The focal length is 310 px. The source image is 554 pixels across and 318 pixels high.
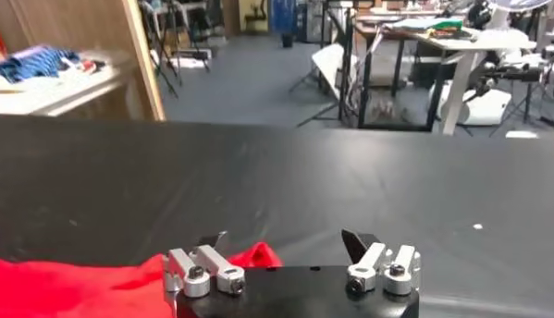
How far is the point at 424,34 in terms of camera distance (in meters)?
1.463

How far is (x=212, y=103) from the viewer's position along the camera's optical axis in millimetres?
3054

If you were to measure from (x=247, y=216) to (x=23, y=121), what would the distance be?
577 millimetres

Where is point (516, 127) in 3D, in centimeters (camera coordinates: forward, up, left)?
(233.6, 24.2, -182.8)

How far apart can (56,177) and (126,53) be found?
0.864 m

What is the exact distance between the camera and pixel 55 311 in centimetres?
23.4

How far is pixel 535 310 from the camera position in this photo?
0.805ft

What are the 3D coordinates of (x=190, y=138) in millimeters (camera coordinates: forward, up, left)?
(532, 36, 153)

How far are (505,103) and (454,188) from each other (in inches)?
98.58

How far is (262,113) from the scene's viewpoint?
2.813 m

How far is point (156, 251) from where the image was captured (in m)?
0.307

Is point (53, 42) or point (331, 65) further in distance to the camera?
point (331, 65)

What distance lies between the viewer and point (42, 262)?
0.892 ft

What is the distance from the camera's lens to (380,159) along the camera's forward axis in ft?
1.502

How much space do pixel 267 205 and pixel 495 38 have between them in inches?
52.56

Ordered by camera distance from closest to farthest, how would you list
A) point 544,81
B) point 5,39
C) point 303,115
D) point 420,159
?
point 420,159, point 544,81, point 5,39, point 303,115

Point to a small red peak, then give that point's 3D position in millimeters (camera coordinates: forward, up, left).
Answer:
[258, 257], at (269, -88, 17)

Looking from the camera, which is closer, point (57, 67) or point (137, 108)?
point (57, 67)
